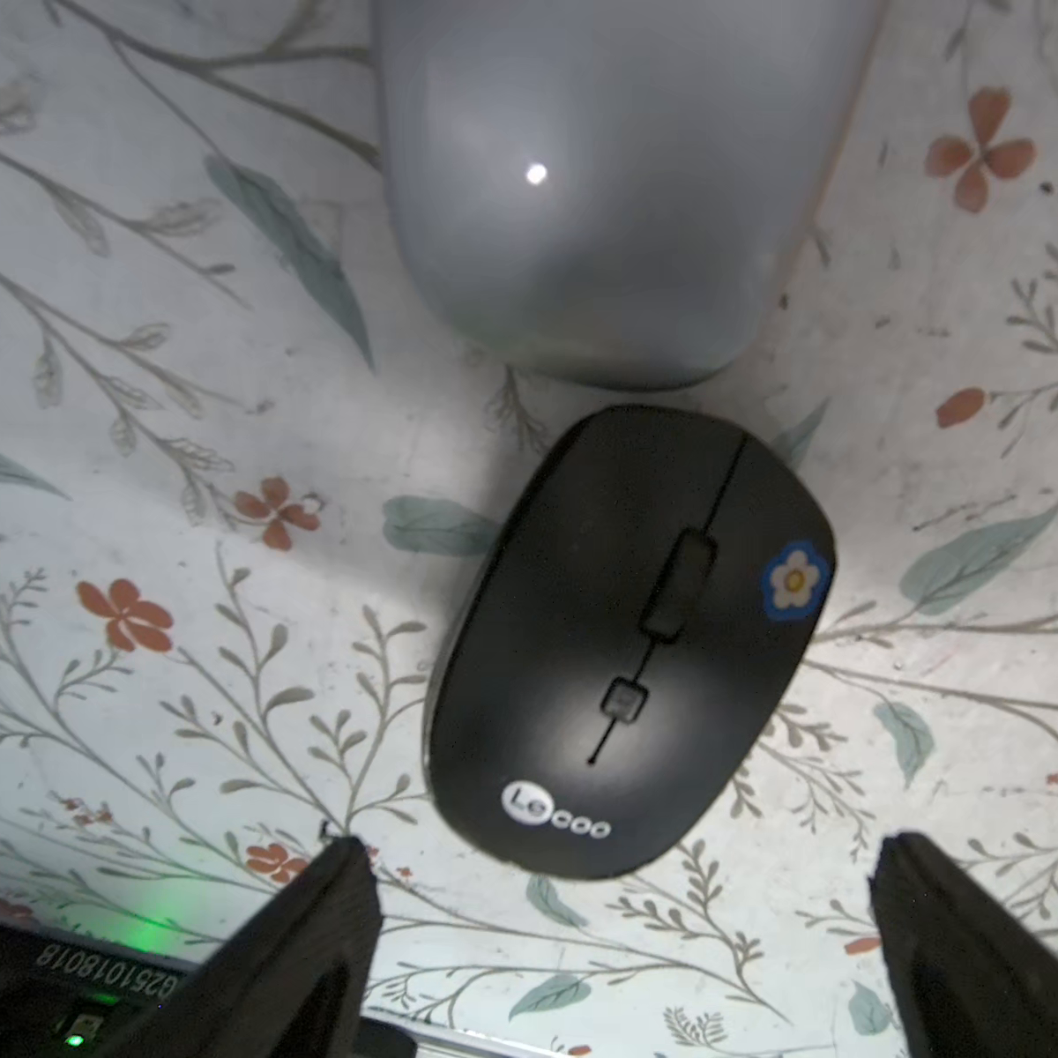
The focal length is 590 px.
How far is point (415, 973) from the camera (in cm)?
18.4
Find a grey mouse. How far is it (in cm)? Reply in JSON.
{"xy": [642, 288], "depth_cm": 8.0}
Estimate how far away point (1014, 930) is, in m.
0.071
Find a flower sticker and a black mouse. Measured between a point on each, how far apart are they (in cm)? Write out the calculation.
Flower sticker: pixel (794, 578), depth ≈ 9.6 cm
Black mouse: pixel (636, 626), depth ≈ 9.3 cm
Offset in the image plane ≈ 2.7 cm
Depth offset = 9.6 - 9.3 = 0.3 cm
Straight-line distance = √(offset in the image plane² + depth offset²) = √(2.7² + 0.3²) = 2.7 cm
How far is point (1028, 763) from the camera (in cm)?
13.6
